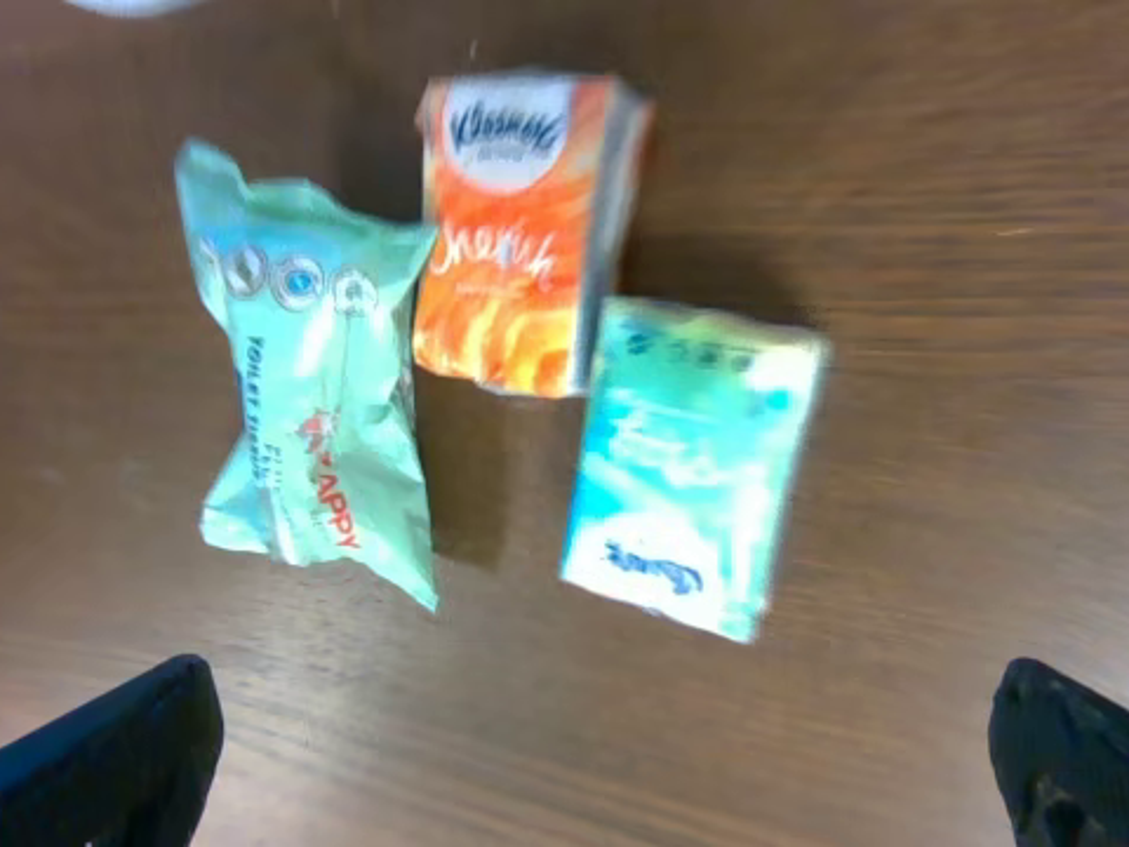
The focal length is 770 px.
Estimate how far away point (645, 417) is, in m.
0.180
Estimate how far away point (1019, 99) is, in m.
0.169
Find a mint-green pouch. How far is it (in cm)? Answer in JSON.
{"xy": [304, 267], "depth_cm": 20.4}
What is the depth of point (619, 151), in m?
0.186
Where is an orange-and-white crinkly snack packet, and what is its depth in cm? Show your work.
Pixel: (535, 132)
Edge pixels: (523, 390), (536, 73)
Size in pixels = sqrt((536 - 523)^2 + (390 - 73)^2) = 317 px
True size ≈ 7.7 cm
Distance from the camera = focal length * true size / size in pixels = 770 * 7.7 / 317 = 18.7 cm
